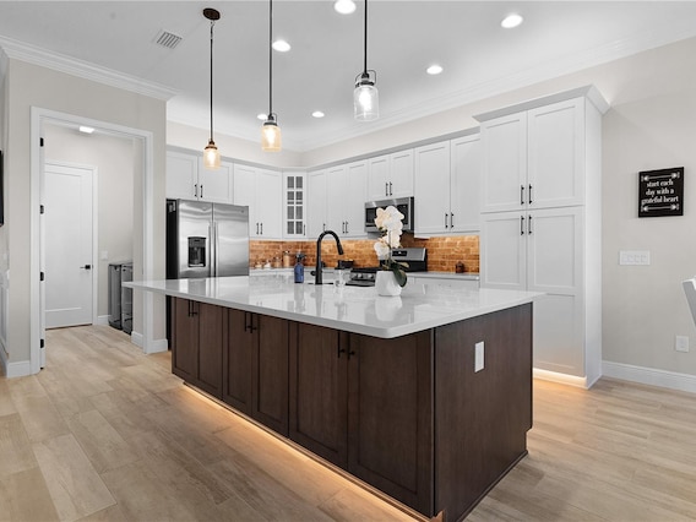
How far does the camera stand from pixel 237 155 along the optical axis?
6.16m

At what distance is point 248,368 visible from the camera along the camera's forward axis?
8.05 feet

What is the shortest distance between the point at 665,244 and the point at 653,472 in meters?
2.10

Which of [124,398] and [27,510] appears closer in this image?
[27,510]

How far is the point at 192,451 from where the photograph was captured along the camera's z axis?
2.31 metres

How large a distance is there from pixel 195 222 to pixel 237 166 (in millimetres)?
1305

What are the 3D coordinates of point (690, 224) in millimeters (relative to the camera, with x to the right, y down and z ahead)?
(2834, -299, 3107)

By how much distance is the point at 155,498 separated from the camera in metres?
1.87

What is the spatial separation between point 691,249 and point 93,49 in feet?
18.5

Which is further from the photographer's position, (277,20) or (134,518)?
(277,20)

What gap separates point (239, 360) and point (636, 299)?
134 inches

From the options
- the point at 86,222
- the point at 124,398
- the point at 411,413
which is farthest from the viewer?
the point at 86,222

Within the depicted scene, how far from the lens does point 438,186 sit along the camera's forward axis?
4.62m

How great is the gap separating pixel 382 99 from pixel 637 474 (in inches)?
176

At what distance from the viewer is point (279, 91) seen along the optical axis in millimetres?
4687

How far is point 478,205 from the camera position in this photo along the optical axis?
4.20 metres

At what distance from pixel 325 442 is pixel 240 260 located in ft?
12.6

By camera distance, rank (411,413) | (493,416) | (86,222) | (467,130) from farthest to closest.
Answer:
1. (86,222)
2. (467,130)
3. (493,416)
4. (411,413)

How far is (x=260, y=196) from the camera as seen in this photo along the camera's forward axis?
6.10 metres

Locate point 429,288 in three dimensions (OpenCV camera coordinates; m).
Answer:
(0.55, 0.18, 2.58)

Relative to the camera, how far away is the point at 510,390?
203 cm

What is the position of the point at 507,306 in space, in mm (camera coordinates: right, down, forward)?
(759, 218, 1814)

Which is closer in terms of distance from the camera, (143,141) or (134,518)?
(134,518)
